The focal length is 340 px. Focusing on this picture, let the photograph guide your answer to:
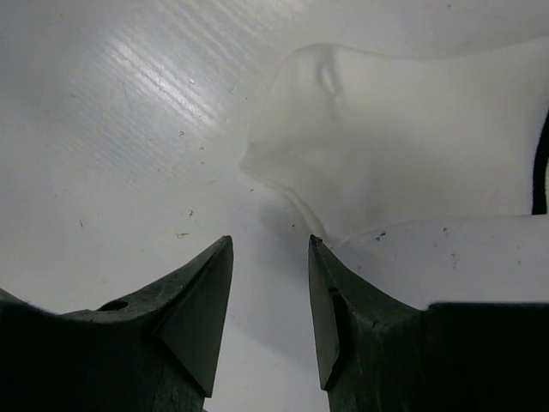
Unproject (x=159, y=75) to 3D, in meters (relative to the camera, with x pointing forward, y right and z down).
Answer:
(0.158, -0.057, -0.061)

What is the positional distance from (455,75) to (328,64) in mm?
57

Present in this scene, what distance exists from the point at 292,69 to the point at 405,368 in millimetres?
139

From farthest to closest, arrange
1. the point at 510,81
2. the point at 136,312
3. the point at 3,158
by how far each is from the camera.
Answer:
the point at 3,158 > the point at 510,81 > the point at 136,312

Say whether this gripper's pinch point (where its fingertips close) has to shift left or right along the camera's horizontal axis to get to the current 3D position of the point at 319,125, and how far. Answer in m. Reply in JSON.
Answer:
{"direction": "right", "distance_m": 0.024}

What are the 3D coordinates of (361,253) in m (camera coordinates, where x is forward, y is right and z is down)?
(0.187, 0.044, 0.027)

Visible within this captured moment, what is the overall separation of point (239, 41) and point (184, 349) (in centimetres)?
12.9

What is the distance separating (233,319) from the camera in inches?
8.21

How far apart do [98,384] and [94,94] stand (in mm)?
153

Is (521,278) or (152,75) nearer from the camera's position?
(152,75)

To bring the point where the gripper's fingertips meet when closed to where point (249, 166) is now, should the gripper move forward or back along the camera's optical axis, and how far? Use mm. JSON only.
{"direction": "forward", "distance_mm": 23}

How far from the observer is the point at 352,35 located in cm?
14.7

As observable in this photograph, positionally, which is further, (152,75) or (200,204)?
(200,204)

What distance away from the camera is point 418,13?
0.142 metres

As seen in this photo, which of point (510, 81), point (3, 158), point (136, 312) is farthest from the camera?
point (3, 158)

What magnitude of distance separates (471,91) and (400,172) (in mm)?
48

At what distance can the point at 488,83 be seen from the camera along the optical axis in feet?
0.494

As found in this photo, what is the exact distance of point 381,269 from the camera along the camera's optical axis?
0.189 metres

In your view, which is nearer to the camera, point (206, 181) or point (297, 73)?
point (297, 73)

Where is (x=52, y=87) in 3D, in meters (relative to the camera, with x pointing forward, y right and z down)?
(0.164, -0.112, -0.057)

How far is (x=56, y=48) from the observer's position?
0.157m

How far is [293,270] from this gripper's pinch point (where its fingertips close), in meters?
0.050

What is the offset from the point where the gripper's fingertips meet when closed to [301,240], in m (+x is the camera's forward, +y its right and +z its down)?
(0.037, 0.016, 0.002)

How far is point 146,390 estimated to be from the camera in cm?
6.5

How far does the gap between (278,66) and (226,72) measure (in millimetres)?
24

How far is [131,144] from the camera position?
172mm

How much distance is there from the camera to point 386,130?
0.161 meters
